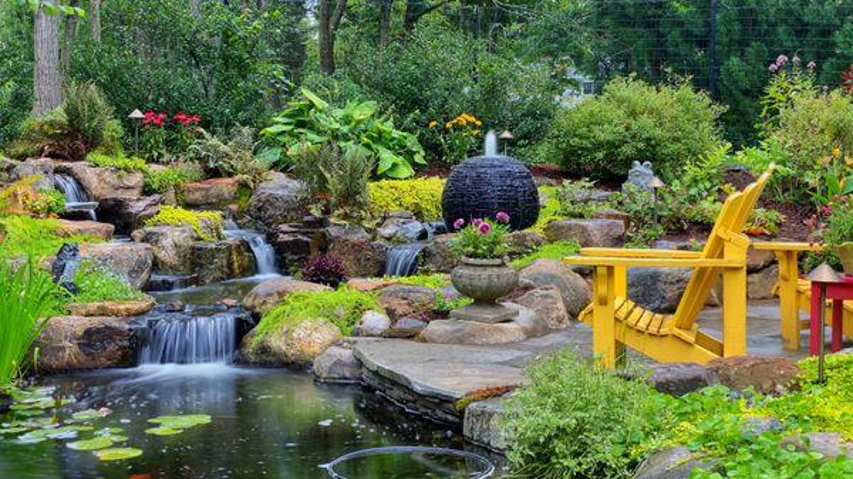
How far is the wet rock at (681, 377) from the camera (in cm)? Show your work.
Edge pixels: (647, 379), (716, 379)
Actual span ≈ 33.9 cm
Span in pixels = 716 - 647 = 69 px
Focal length ≈ 1120 px
Depth = focal length × actual span / span in pixels = 1120 × 33.9 / 69 = 550.3 cm
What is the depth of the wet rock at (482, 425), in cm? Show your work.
Edge pixels: (494, 399), (494, 451)
Actual span ≈ 29.5 cm
Span in pixels = 451 - 399 = 52 px
Depth = focal length × actual span / span in pixels = 1120 × 29.5 / 52 = 635.4 cm
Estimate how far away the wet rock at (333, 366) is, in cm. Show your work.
Edge pixels: (311, 367), (360, 367)
Actual span ≈ 35.8 cm
Span in pixels = 360 - 311 = 49 px
Depth = focal length × actual span / span in pixels = 1120 × 35.8 / 49 = 818.3 cm
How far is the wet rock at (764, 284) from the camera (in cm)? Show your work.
Edge pixels: (771, 265), (771, 299)
Actual span ≈ 31.1 cm
Span in pixels = 299 - 265 = 34 px
Depth = focal length × actual span / span in pixels = 1120 × 31.1 / 34 = 1024.5 cm
